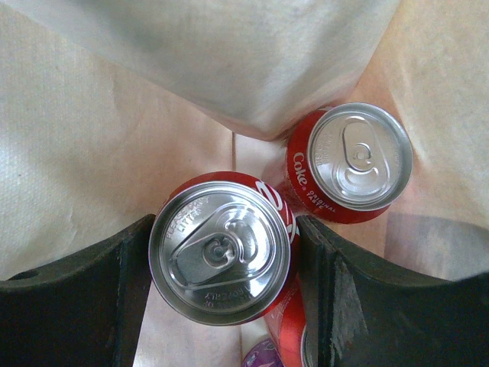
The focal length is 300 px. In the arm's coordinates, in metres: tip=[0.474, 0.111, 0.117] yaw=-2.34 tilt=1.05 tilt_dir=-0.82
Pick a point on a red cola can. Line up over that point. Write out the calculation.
Red cola can: pixel (286, 320)
Where the gripper would land: (228, 220)
Gap right in the image ≈ 0.028 m
Gap up in the image ≈ -0.048 m
Image right, in the arm's axes = (cos(yaw), sin(yaw)) = (cos(-2.34), sin(-2.34)) = (-0.696, -0.718)
Image up, in the arm's axes = (-sin(yaw), cos(yaw)) = (0.718, -0.696)
Move = gap right × image right + gap up × image up = 0.028 × (-0.696, -0.718) + (-0.048) × (0.718, -0.696) = (-0.054, 0.013) m
Target = tip + move = (0.474, 0.111) + (-0.054, 0.013) = (0.420, 0.124) m
Distance to move = √((-0.054)² + 0.013²) = 0.056 m
Lined up to begin with (within 0.02 m)? 0.056 ≥ 0.02, so no
